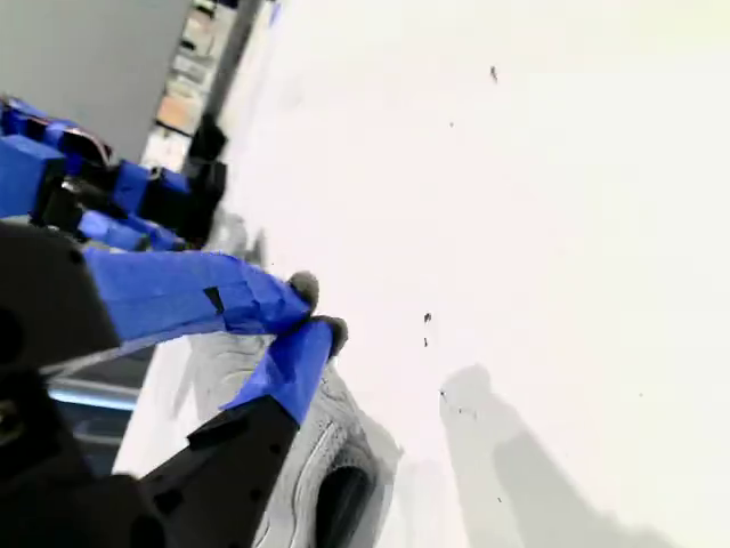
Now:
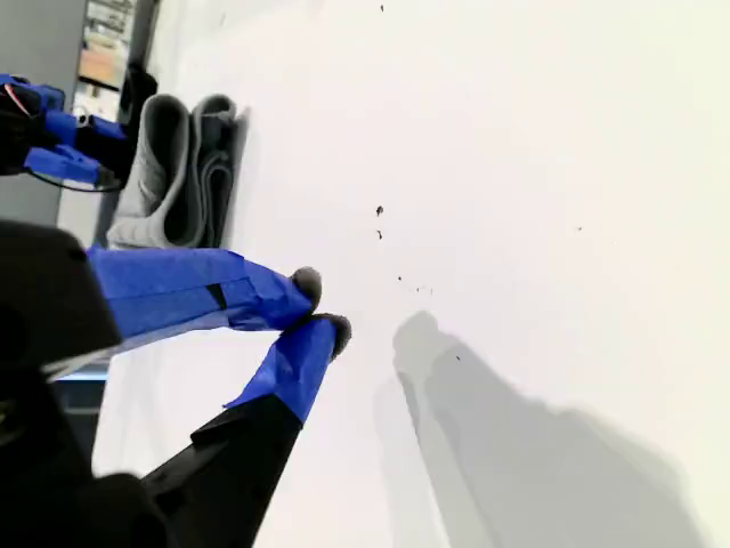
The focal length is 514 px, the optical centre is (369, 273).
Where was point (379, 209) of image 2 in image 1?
[427, 316]
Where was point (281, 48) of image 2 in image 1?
[351, 140]
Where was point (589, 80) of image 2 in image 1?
[662, 247]
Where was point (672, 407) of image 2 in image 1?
out of view
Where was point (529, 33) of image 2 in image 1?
[603, 186]
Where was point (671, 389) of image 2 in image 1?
out of view
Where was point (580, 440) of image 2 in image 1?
out of view
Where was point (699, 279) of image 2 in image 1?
out of view
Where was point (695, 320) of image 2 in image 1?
out of view
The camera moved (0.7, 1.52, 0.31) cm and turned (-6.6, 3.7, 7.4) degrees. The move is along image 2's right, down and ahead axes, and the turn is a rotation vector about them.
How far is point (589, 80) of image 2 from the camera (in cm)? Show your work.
Same point in image 1: (662, 247)
Lens distortion: small
With the camera's turn undone = (662, 247) rotated by (6.6, -3.7, -7.4) degrees = (615, 154)
Parallax in y = 154 − 80 = 74 px
Pixels from centre = 154 − 273 = -119 px
Depth = (focal length × move down − pixels from centre × move ahead) / parallax = (514 × 1.52 − (-119) × 0.31) / 74 = (781.28 − (-36.89)) / 74 = 818.17 / 74 = 11.1 cm
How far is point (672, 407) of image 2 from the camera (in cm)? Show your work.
Same point in image 1: out of view, so can't triangulate
Estimated depth ≈ 9.0 cm
